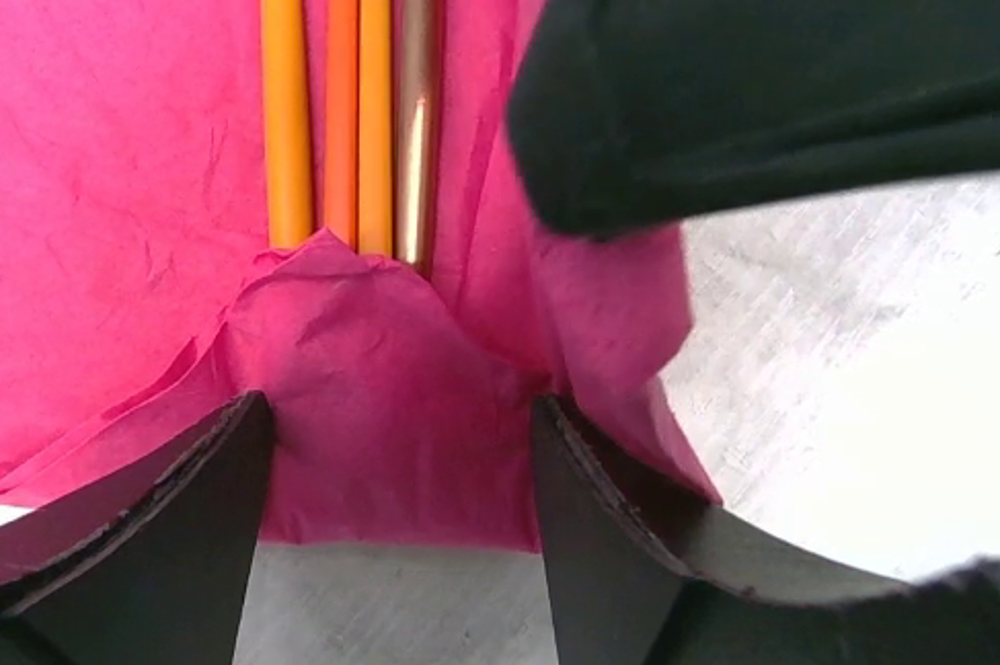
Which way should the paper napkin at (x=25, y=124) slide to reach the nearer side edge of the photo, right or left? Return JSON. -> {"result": "left"}
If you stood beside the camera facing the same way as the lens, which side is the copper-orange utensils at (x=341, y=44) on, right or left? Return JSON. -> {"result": "left"}
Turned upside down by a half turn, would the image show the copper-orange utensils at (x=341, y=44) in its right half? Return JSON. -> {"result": "yes"}
